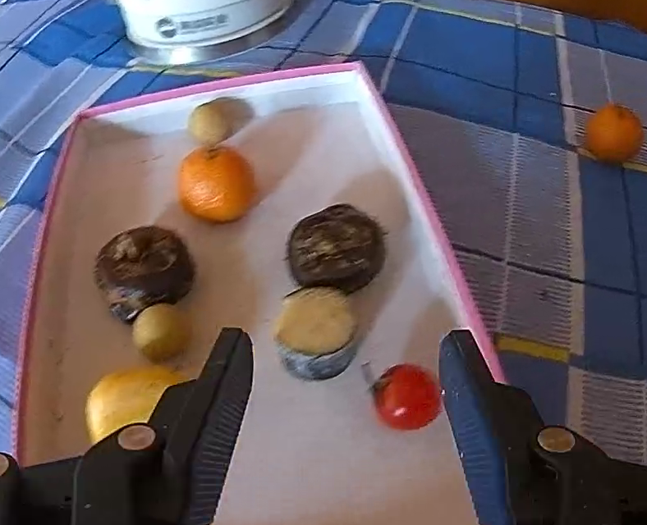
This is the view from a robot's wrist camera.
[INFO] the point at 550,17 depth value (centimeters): 40.3
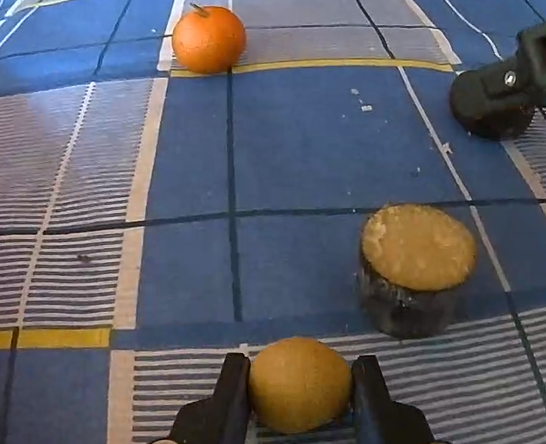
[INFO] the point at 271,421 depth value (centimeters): 10.2
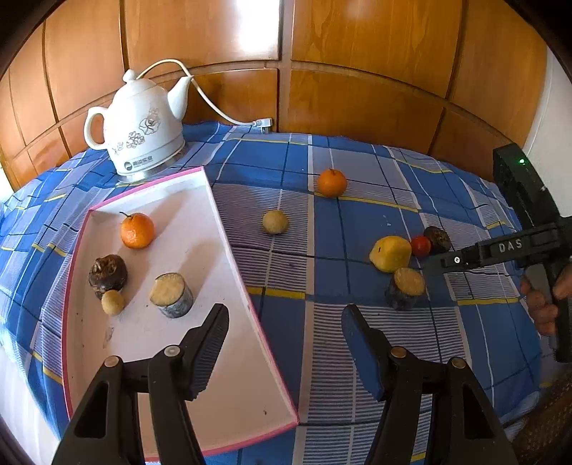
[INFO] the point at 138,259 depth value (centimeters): 20.3
